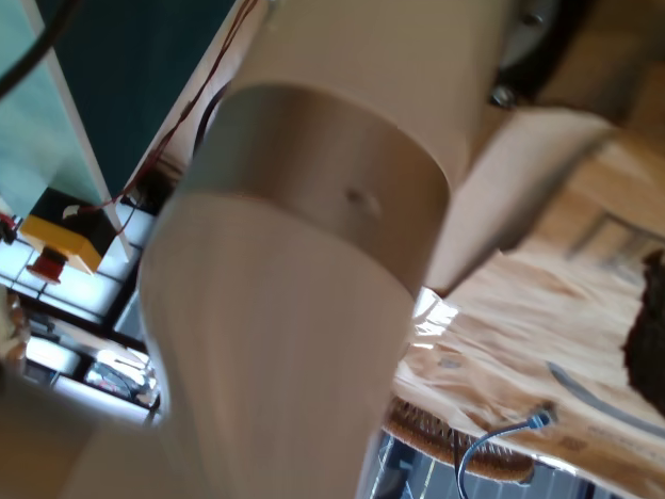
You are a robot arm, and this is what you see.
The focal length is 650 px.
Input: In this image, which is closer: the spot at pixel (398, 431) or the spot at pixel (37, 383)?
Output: the spot at pixel (37, 383)
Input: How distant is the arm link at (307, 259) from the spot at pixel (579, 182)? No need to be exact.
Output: approx. 118 millimetres
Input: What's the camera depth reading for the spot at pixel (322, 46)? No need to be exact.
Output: approx. 207 millimetres
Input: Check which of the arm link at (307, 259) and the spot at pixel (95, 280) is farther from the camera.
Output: the spot at pixel (95, 280)
